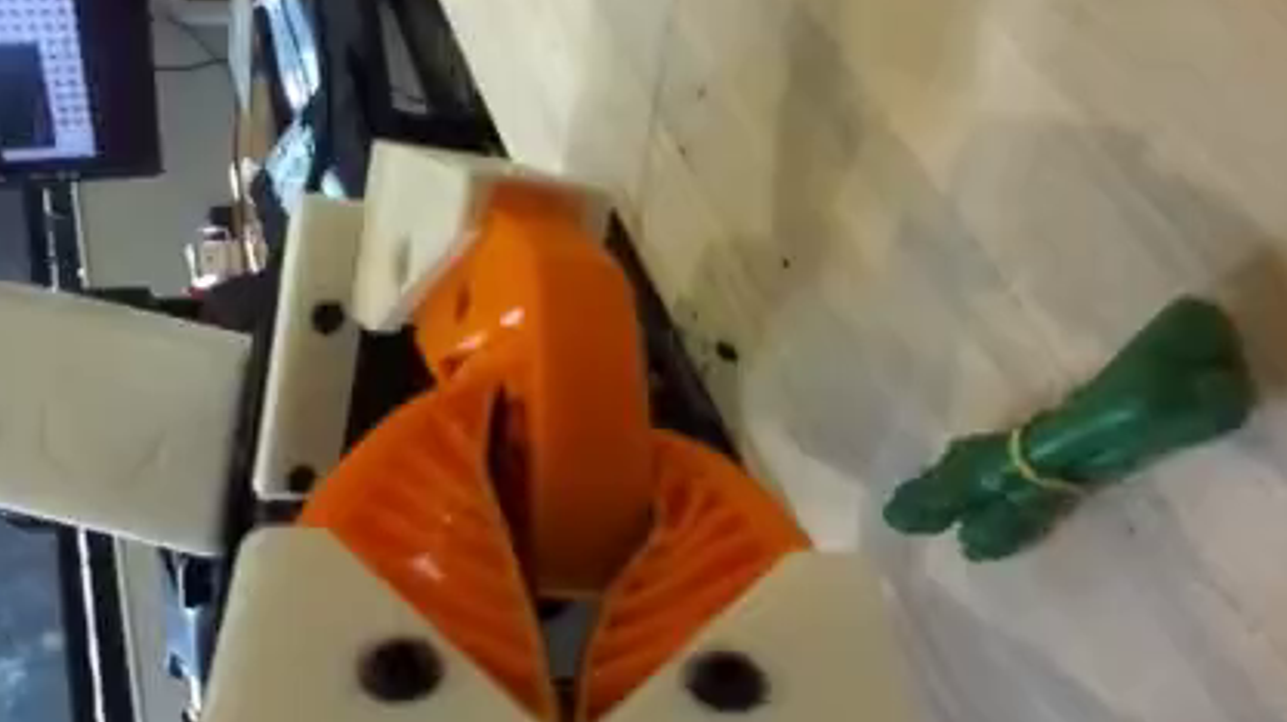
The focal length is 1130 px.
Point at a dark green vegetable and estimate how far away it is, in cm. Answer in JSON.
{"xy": [1174, 396], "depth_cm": 23.6}
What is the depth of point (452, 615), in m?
0.151
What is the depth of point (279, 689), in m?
0.132
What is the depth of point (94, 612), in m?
2.296
